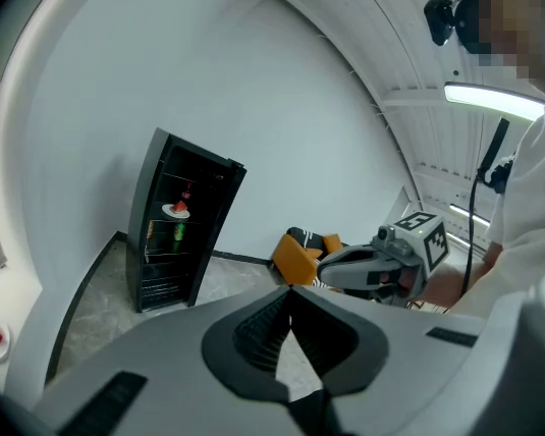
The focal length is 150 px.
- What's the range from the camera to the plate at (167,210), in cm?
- 74.8cm
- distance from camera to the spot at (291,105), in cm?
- 120.3cm
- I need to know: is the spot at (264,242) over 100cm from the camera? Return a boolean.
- true
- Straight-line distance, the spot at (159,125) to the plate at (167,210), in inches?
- 29.3in
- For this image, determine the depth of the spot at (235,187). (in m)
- 0.800m
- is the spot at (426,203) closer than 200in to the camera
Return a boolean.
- true
